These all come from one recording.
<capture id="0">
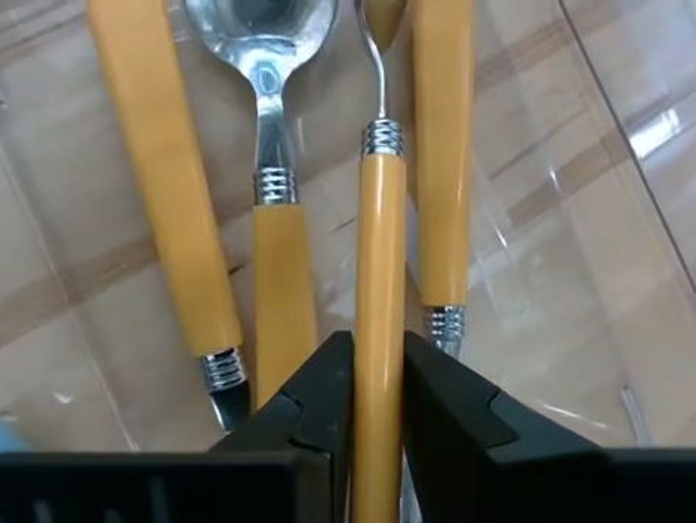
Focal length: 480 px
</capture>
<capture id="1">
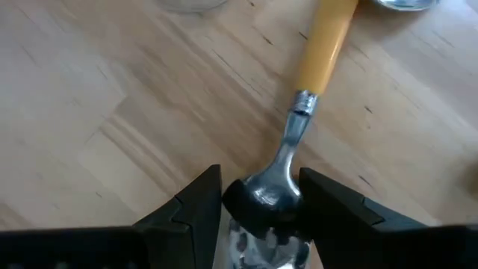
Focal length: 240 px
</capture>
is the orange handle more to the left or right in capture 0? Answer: Left.
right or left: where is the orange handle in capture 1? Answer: Right.
